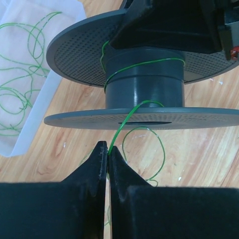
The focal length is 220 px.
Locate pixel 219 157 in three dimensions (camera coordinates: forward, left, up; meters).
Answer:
(0.389, -0.177, -0.068)

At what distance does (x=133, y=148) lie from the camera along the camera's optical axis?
0.396 metres

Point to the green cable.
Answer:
(118, 131)

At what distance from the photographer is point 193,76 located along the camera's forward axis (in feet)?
0.849

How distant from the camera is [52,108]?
40.5 cm

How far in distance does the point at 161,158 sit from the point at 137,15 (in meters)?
0.311

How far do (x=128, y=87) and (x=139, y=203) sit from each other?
16.4 cm

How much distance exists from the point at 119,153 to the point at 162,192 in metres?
0.089

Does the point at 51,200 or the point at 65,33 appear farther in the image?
the point at 65,33

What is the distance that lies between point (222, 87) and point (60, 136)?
312mm

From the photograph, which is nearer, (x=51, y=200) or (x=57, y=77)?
(x=51, y=200)

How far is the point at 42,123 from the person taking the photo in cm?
40.5

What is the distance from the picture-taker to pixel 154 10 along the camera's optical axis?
0.116 meters

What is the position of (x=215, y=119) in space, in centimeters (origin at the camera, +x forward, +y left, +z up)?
(15.6, -6.8, 0.0)

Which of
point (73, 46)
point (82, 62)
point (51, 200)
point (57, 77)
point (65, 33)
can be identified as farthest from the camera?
point (57, 77)

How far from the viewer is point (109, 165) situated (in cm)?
10.7

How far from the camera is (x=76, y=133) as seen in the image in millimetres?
402

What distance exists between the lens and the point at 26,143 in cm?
38.3
